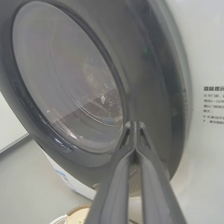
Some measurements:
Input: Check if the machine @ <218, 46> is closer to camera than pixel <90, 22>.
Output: yep
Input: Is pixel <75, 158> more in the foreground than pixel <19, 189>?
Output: yep
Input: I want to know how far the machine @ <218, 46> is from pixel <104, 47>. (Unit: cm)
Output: roughly 10.2 cm
